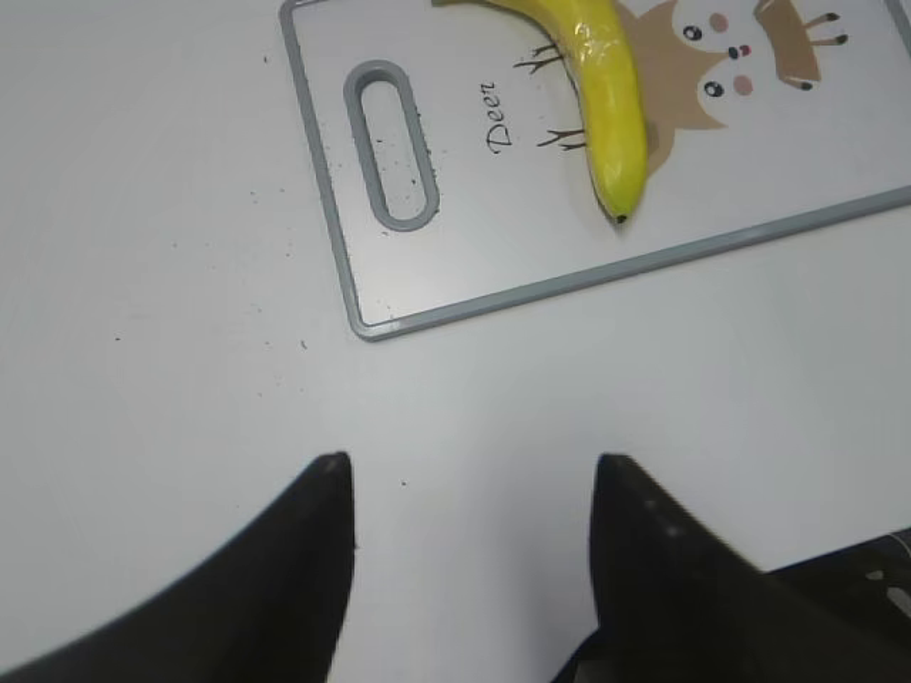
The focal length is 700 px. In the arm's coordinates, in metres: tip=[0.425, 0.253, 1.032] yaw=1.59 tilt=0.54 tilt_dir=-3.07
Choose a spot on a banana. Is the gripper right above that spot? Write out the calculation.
Banana: pixel (584, 27)
Where the gripper would land: (475, 463)
Error right in the picture: about 0.058 m
Error up in the picture: about 0.235 m
Picture right, in the arm's axes = (cos(yaw), sin(yaw)) = (cos(1.59), sin(1.59)) = (-0.019, 1.000)
Picture up, in the arm's axes = (-sin(yaw), cos(yaw)) = (-1.000, -0.019)
Move = error right * picture right + error up * picture up = 0.058 * (-0.019, 1.000) + 0.235 * (-1.000, -0.019) = (-0.236, 0.054) m
New position = tip + move = (0.425, 0.253) + (-0.236, 0.054) = (0.189, 0.307) m
Distance to move = sqrt((-0.236)^2 + 0.054^2) = 0.242 m
Lined up (within 0.02 m)? 0.242 >= 0.02, so no
